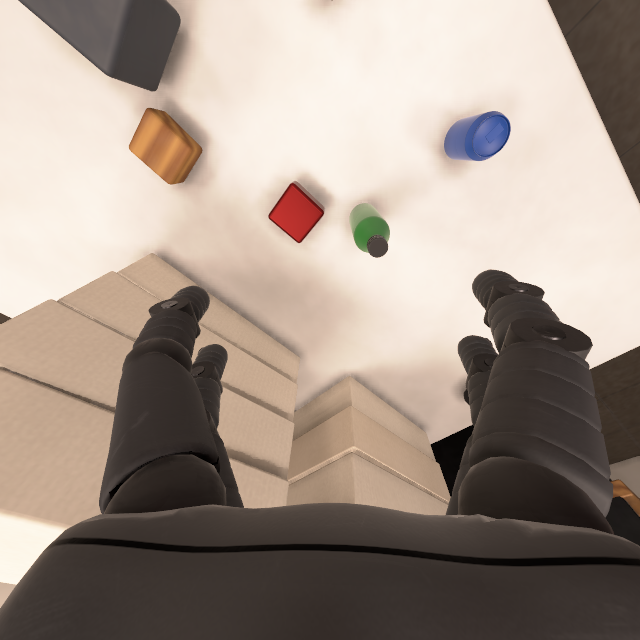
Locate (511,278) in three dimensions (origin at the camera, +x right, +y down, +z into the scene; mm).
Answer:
(82, -18, 107)

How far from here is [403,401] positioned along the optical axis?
36.62 inches

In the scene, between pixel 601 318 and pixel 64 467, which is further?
pixel 601 318

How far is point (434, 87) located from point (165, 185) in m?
0.573

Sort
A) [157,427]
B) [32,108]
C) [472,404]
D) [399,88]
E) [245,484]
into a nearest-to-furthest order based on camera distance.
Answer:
[157,427] < [472,404] < [245,484] < [399,88] < [32,108]

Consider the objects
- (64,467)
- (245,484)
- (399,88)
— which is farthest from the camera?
(399,88)

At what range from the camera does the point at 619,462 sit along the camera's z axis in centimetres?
258.3

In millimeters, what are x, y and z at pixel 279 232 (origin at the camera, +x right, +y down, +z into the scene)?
(-98, -211, 605)

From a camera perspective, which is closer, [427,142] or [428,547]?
[428,547]

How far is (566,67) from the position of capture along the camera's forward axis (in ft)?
1.419

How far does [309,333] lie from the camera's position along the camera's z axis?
2.528 ft

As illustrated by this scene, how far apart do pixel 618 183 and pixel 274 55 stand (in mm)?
731

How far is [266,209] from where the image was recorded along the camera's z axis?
22.71 inches

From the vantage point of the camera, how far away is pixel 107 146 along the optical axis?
0.520 m

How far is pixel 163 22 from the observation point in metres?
0.367

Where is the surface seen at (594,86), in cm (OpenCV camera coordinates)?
(114.3, -97.3, 104.3)

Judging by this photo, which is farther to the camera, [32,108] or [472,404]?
[32,108]

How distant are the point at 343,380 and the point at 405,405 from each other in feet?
0.926

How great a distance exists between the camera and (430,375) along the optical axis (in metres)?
0.851

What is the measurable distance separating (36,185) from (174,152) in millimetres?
380

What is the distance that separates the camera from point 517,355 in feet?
0.206

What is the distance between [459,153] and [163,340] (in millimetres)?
558

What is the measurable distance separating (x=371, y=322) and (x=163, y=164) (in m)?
0.605
